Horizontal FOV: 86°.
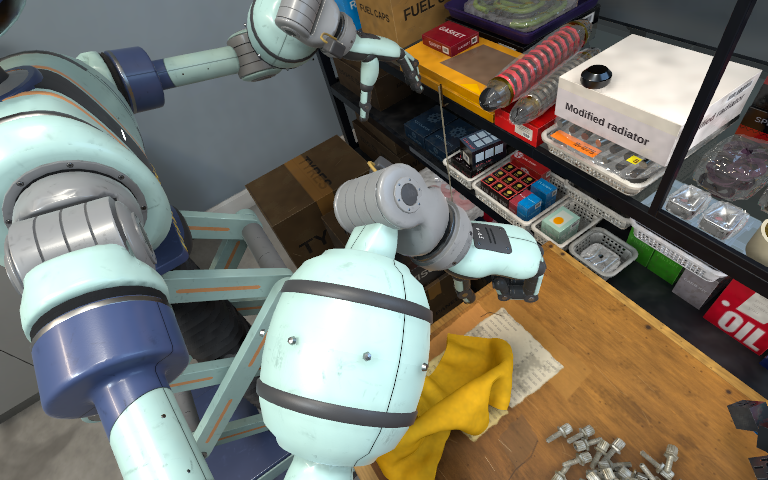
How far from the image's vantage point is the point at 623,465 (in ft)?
1.517

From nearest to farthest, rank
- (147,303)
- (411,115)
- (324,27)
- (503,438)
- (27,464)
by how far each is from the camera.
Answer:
(147,303) < (503,438) < (324,27) < (411,115) < (27,464)

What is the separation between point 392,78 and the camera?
1197 mm

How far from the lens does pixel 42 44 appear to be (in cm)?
128.9

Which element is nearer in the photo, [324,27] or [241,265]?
[324,27]

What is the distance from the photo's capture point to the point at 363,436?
25.0 cm

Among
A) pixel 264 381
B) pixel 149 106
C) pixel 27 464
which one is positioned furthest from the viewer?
pixel 27 464

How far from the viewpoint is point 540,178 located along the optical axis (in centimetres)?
85.1

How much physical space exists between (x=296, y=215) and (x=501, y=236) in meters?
1.050

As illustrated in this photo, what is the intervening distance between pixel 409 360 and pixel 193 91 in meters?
1.675

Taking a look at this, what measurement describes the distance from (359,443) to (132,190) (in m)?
0.395

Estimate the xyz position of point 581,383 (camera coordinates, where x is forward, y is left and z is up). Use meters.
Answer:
(0.545, -0.263, -0.191)

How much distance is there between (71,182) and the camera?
406mm

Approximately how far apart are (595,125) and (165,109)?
1569mm

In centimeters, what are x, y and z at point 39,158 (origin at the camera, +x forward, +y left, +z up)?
(40.7, 34.3, 8.1)

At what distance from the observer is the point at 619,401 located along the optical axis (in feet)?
1.713

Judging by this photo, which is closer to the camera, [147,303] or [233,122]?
[147,303]

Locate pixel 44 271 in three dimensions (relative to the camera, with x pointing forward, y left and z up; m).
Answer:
(0.340, 0.282, -0.026)

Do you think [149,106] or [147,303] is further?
[149,106]

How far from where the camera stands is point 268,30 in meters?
0.622

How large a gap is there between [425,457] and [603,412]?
233 millimetres

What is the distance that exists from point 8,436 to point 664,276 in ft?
6.964

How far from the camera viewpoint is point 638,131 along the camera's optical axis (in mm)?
518
